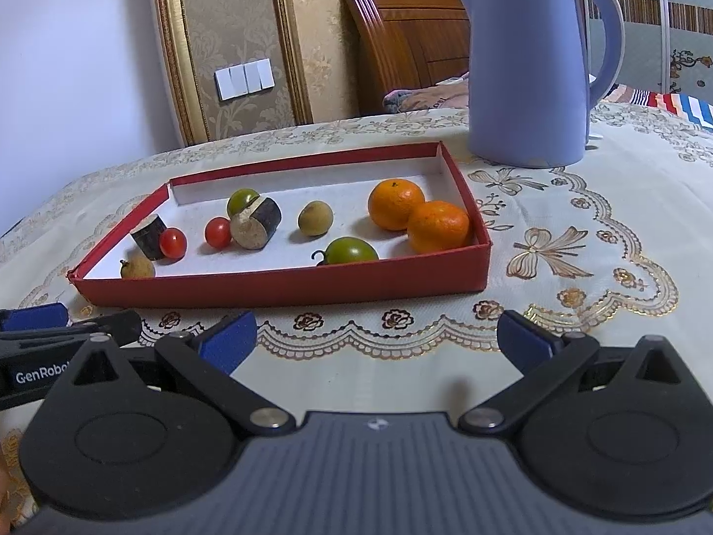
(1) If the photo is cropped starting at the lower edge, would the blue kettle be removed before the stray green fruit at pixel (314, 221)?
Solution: no
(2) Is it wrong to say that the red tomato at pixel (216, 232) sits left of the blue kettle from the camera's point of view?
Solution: no
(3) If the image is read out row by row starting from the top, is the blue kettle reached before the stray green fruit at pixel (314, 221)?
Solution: yes
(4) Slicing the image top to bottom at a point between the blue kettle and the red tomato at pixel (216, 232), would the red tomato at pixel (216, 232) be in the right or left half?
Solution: left
